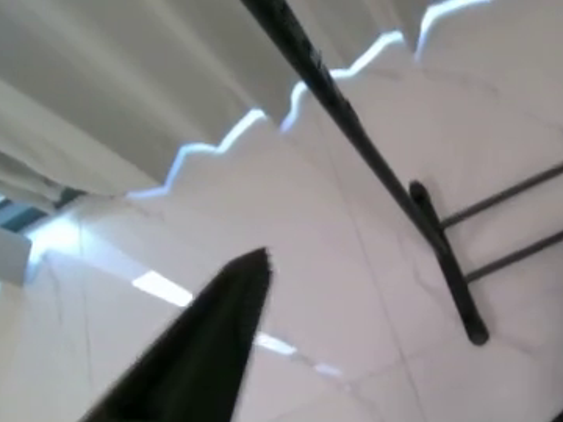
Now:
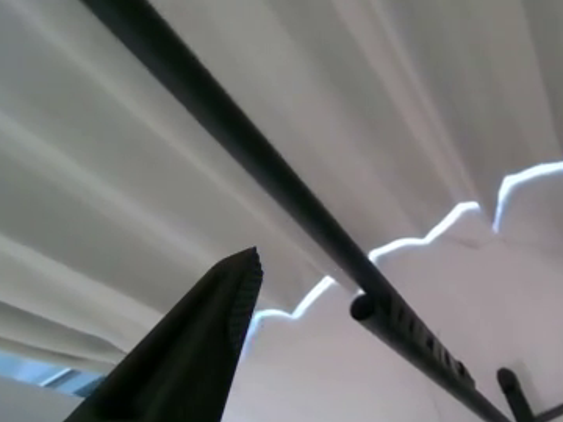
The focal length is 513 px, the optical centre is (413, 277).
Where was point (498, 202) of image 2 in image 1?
[420, 32]
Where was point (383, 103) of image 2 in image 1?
out of view
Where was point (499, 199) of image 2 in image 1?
[422, 28]
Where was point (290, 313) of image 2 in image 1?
[215, 147]
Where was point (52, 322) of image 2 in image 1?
out of view
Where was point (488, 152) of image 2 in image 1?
out of view
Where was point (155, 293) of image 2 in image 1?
[71, 106]
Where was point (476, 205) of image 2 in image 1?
[399, 35]
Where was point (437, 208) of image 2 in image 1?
[361, 38]
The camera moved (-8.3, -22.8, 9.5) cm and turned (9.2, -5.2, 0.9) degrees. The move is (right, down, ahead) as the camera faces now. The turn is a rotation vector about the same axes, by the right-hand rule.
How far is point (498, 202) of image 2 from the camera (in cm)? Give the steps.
Match in image 1: (420, 32)
Lens distortion: small
Without the rotation = (420, 32) rotated by (-9.2, 5.2, -0.9) degrees = (462, 125)
Disparity in y = 125 - 202 = -77 px
Pixels from centre = 125 - 277 = -152 px
Depth = (focal length × move down - pixels from centre × move ahead) / disparity = (513 × (-22.8) - (-152) × 9.5) / (-77) = (-11696.4 - (-1444)) / (-77) = -10252.4 / (-77) = 133.1 cm
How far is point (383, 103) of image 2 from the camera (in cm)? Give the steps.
Match in image 1: out of view, so can't triangulate
Depth by eye ≈ 103.9 cm
